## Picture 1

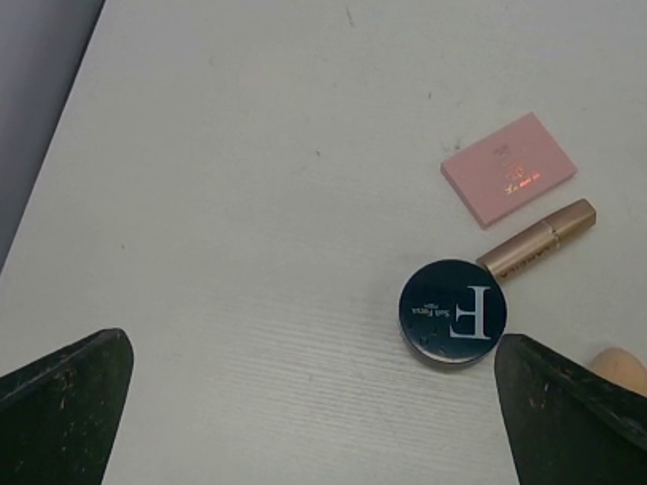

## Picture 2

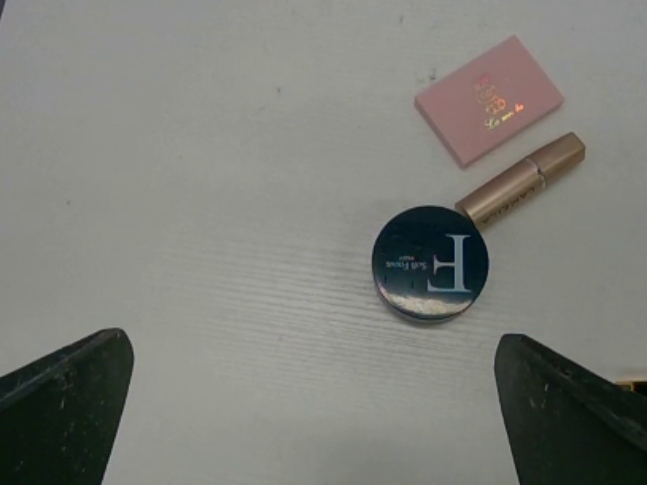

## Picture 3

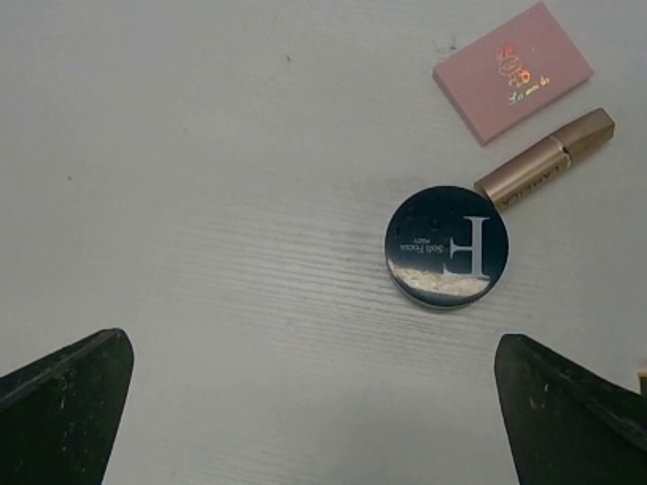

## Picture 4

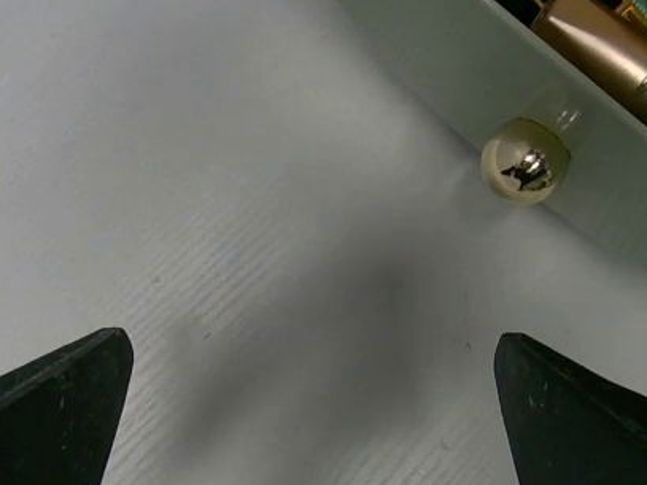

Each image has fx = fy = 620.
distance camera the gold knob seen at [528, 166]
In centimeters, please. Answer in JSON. {"answer_cm": 16.5}
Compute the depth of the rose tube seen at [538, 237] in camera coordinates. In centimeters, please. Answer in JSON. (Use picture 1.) {"answer_cm": 37.9}
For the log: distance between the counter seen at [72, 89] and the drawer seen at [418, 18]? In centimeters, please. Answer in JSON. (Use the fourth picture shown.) {"answer_cm": 12.5}
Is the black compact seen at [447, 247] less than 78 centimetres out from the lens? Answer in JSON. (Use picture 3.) {"answer": true}
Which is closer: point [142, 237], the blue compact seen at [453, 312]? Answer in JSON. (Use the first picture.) {"answer": "blue compact seen at [453, 312]"}
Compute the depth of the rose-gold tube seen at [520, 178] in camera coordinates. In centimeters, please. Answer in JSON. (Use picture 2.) {"answer_cm": 34.8}
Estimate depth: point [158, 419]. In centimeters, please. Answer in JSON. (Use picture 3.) {"answer_cm": 33.9}
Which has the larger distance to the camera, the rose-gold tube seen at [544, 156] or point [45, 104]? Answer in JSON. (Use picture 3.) {"answer": "point [45, 104]"}
